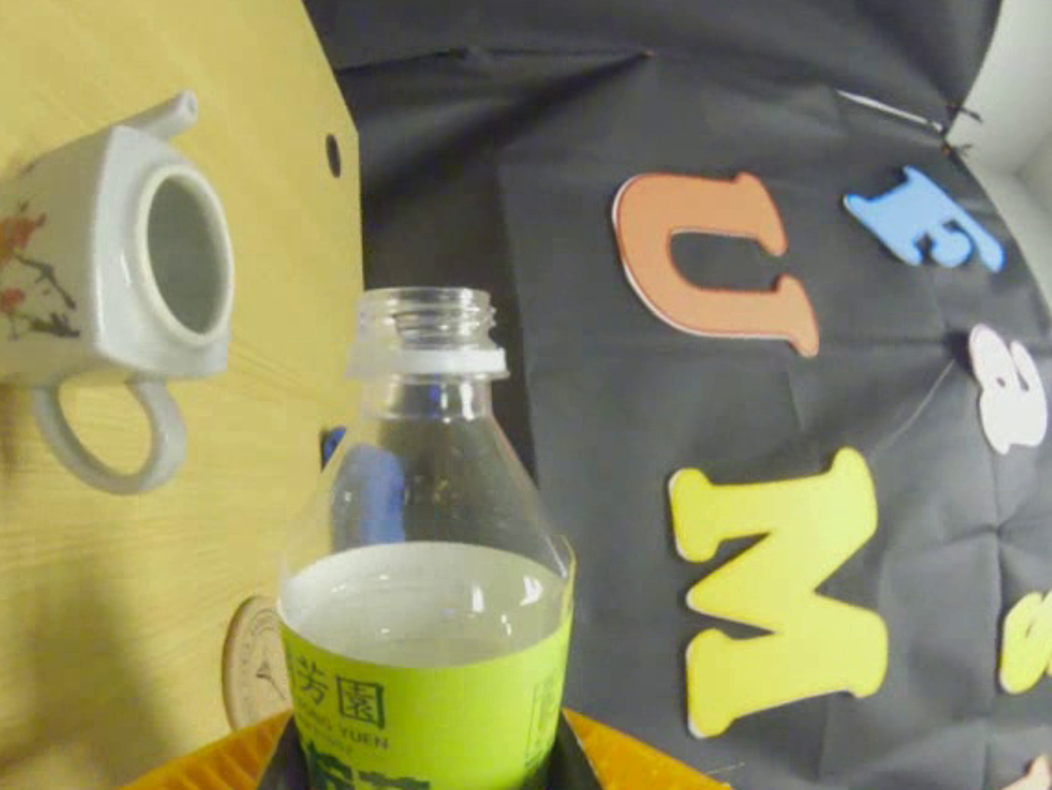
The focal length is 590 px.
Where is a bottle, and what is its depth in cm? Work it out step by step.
Location: (429, 559)
Endpoints: (280, 613), (570, 613)
Apparent span = 570 − 280 = 290 px
True span ≈ 5.6 cm
Distance = focal length × true span / apparent span = 590 × 5.6 / 290 = 11.4 cm
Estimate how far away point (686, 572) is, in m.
0.64
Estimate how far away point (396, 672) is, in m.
0.10
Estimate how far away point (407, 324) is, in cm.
11.2
